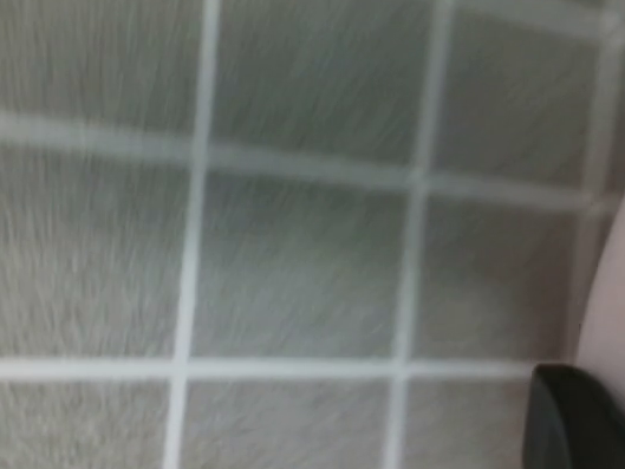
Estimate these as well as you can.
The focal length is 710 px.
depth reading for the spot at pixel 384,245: 17 cm.
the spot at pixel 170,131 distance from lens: 15 cm.
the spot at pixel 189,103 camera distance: 15 cm.
